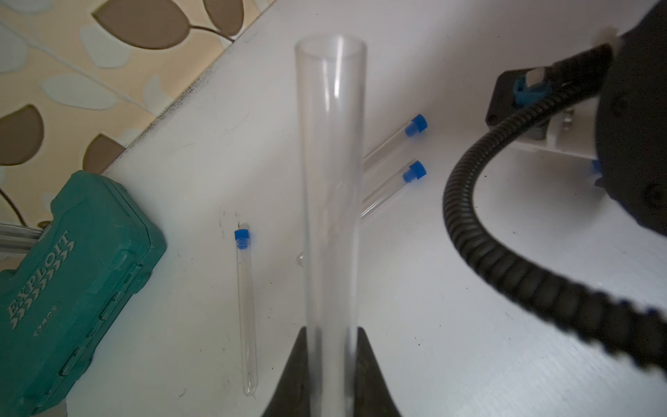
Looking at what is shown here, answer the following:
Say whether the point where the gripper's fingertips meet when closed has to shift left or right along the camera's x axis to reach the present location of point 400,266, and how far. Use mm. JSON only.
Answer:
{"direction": "right", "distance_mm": 66}

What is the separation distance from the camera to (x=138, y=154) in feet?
1.29

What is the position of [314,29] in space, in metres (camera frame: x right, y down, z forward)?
(-0.027, -0.252, 0.351)

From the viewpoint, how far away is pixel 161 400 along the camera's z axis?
26.4 centimetres

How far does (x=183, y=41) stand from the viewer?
1.257 feet

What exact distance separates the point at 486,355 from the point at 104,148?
616mm

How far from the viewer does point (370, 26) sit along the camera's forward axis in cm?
32.0

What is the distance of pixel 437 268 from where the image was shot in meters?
0.22

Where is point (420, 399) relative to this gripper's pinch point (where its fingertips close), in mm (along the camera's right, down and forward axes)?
(73, 100, 100)

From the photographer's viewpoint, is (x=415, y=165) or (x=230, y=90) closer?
(x=415, y=165)

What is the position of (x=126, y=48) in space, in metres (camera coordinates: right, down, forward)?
(-0.310, -0.225, 0.349)

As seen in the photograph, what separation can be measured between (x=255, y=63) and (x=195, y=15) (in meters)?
0.12

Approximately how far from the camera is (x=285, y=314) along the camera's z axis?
24.8 cm

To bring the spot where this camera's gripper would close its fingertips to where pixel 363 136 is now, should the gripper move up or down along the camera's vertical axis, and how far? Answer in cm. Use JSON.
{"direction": "up", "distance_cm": 13.0}

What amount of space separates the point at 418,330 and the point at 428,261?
0.06m

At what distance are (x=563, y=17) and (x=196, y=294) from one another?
504 mm

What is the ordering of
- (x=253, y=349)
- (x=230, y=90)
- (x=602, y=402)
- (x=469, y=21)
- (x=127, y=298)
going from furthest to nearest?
(x=230, y=90) → (x=127, y=298) → (x=469, y=21) → (x=253, y=349) → (x=602, y=402)

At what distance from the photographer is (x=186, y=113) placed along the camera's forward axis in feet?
1.26

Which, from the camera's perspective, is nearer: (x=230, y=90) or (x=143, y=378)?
(x=143, y=378)

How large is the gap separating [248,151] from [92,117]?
288 millimetres

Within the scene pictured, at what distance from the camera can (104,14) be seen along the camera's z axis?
31.6 cm

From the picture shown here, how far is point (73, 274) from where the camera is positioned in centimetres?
28.1

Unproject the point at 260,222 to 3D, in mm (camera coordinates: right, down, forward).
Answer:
(-89, 17, 287)

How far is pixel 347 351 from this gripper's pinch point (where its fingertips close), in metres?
0.13

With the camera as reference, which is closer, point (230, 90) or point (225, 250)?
point (225, 250)

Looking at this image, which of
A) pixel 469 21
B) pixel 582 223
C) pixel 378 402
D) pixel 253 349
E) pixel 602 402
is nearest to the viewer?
pixel 378 402

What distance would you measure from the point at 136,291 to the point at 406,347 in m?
0.34
